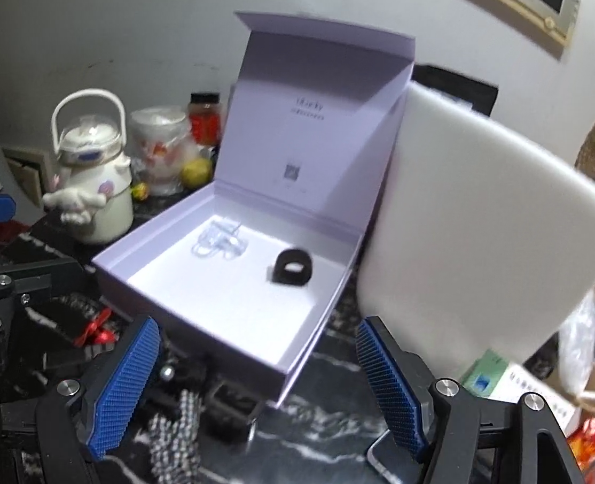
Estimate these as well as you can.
Q1. How far back from the lens is point [388, 157]? (in cm)
A1. 37.2 centimeters.

Q2. Which is at less depth: point [156, 43] or point [61, 284]?
A2. Point [61, 284].

Q3. How far into the scene is point [333, 21], counting from the camera? (in cm)
A3. 30.7 centimeters.

Q4. In three-dimensional space, how far apart are point [226, 166] and point [333, 21]? (in cm)
A4. 24.3 centimeters.

Q5. Distance of point [226, 166] from the lens? (in cm)
A5. 44.4 centimeters.

Q6. Report the depth value at point [95, 375]. (in cm)
A6. 7.3 centimeters.

